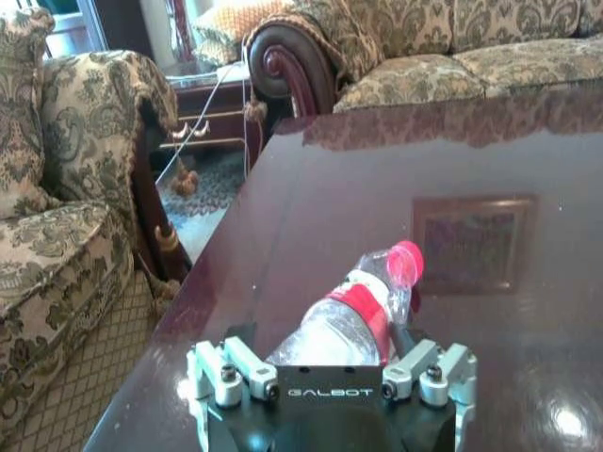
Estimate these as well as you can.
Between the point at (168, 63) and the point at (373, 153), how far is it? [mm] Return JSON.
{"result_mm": 2126}

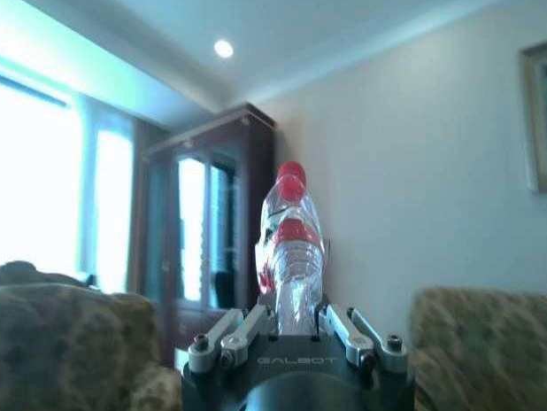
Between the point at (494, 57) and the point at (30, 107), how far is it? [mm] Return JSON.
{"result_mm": 3231}

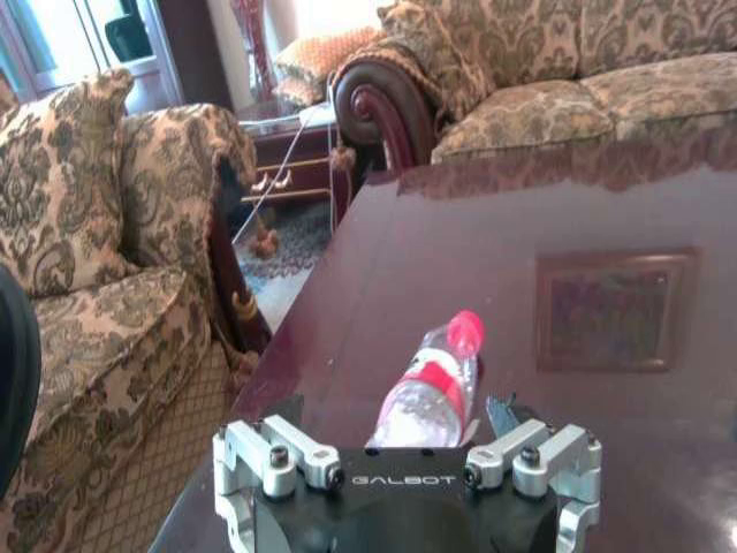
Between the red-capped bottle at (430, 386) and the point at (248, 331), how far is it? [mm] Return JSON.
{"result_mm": 921}

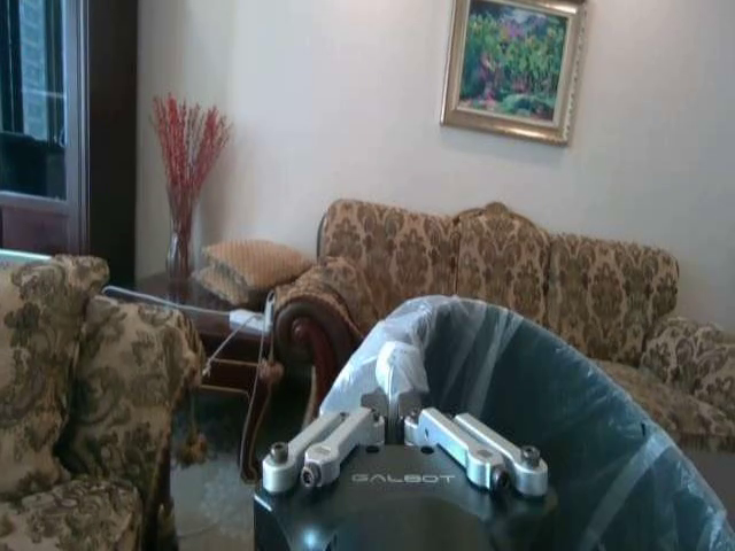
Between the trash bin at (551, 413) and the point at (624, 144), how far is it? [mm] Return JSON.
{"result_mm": 2650}

